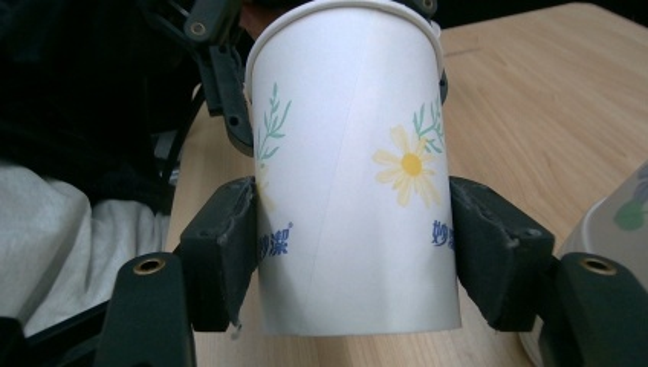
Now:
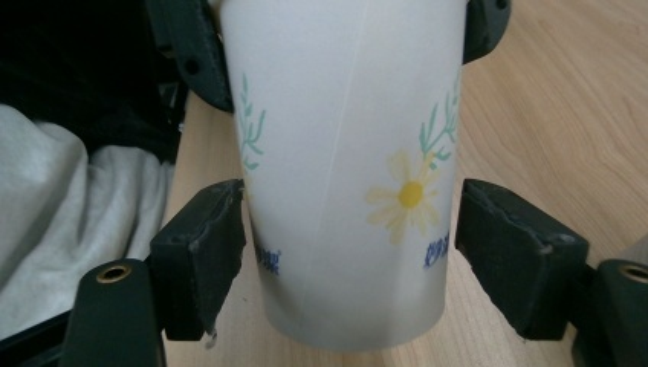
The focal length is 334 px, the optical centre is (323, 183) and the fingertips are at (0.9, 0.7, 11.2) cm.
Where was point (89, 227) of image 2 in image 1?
[94, 275]
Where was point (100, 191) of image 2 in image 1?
[102, 243]
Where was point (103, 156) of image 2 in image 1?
[103, 210]
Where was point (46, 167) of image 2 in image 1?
[59, 220]
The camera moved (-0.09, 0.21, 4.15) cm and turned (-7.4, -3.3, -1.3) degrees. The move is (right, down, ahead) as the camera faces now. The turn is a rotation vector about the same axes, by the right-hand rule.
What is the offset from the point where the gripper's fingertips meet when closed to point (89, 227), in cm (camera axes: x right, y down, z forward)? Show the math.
Match in image 1: (94, 275)
Lens distortion: small
Corrected for the turn = (94, 275) rotated by (7.4, 3.3, 1.3) degrees = (125, 223)
Shift in x = 125 - 89 = 36 px
Pixels from centre = 125 - 323 = -198 px
Depth = (focal length * move right - pixels from centre * move ahead) / shift = (334 * (-0.09) - (-198) * 4.15) / 36 = (-30.06 - (-821.7)) / 36 = 791.64 / 36 = 22.0 cm
Right of the camera ≈ -15.6 cm
Down from the camera ≈ 2.9 cm
From the fingertips = (right, down, depth) - fingertips = (-15.6, 2.9, 22.0) - (0.9, 0.7, 11.2) = (-16.5, 2.2, 10.8) cm
Between the fingers? no
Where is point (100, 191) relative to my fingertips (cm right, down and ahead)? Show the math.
Match in image 1: (102, 243)
Lens distortion: small
Corrected for the turn = (102, 243) rotated by (7.4, 3.3, 1.3) degrees = (131, 193)
Shift in x = 131 - 100 = 31 px
Pixels from centre = 131 - 323 = -192 px
Depth = (focal length * move right - pixels from centre * move ahead) / shift = (334 * (-0.09) - (-192) * 4.15) / 31 = (-30.06 - (-796.8)) / 31 = 766.74 / 31 = 24.7 cm
Right of the camera ≈ -16.7 cm
Down from the camera ≈ 0.7 cm
From the fingertips = (right, down, depth) - fingertips = (-16.7, 0.7, 24.7) - (0.9, 0.7, 11.2) = (-17.6, 0.0, 13.5) cm
Between the fingers? no
